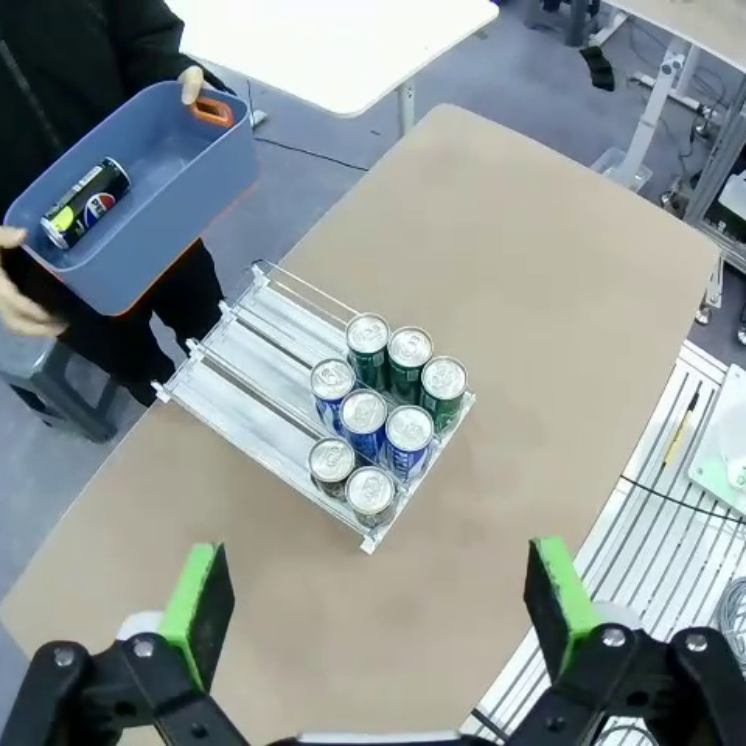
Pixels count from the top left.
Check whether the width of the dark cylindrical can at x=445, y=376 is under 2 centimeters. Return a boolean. False
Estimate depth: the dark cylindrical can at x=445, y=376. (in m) The dark cylindrical can at x=445, y=376 sits about 0.614 meters away.
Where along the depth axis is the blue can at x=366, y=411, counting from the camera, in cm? Depth: 60.1 centimeters.
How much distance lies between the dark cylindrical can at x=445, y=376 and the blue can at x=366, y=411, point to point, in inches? It's about 3.8 inches.
